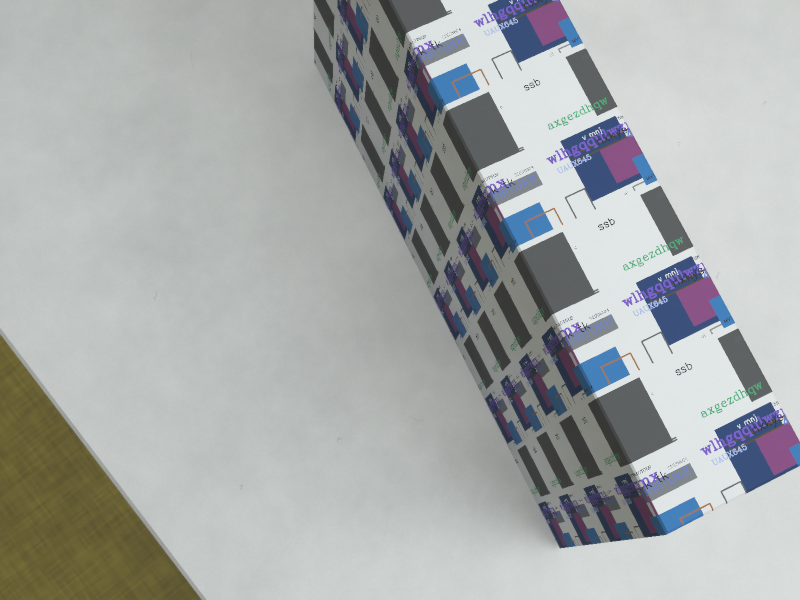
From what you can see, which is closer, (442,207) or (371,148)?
(442,207)

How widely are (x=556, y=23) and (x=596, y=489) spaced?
18.2 cm

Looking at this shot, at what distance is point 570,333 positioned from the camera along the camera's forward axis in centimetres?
46.7

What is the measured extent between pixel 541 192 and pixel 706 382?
8.9 cm

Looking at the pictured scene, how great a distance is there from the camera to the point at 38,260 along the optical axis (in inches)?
26.57

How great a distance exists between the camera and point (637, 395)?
464 mm

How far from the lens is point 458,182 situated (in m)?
0.514

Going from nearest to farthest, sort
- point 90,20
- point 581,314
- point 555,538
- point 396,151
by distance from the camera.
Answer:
point 581,314 < point 396,151 < point 555,538 < point 90,20

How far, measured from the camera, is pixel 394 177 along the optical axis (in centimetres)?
63.5

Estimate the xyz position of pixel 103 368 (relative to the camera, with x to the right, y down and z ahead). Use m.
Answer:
(-0.149, 0.034, 0.666)

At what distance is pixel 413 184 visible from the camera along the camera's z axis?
599 millimetres

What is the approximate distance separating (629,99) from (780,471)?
0.301 meters

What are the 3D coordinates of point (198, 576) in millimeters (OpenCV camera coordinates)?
(-98, 135, 647)

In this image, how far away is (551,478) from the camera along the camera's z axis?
60.0 centimetres

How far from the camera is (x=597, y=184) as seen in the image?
1.573 ft

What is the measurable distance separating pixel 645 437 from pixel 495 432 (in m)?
0.213

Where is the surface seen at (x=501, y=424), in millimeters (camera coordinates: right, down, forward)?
(50, 62, 658)

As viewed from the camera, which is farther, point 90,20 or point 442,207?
point 90,20

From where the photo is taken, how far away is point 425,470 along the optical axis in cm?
66.4

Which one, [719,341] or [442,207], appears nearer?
[719,341]

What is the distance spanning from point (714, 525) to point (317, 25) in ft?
1.045

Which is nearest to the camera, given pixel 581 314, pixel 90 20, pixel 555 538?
pixel 581 314

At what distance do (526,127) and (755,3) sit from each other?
304 mm
